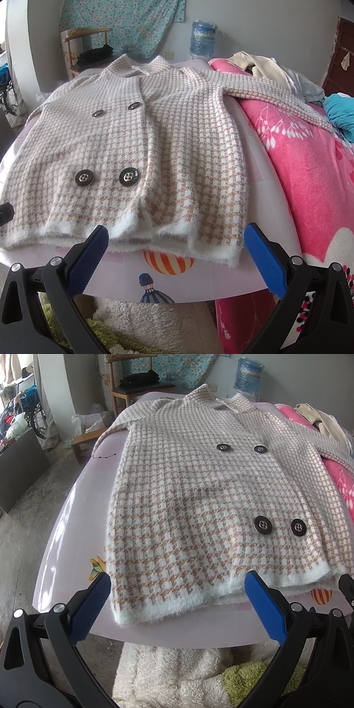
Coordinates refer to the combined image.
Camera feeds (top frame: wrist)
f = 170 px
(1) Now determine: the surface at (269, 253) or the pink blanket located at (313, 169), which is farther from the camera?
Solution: The pink blanket located at (313, 169) is the farther one.
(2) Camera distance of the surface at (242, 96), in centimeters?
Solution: Approximately 38.6 centimeters.
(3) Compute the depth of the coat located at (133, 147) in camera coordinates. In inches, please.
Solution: Roughly 9.7 inches from the viewpoint.
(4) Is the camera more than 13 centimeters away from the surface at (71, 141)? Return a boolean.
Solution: True
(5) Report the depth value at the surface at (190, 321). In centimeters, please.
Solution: 13.6 centimeters from the camera.
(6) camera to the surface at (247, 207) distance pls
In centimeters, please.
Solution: Around 20.0 centimeters.
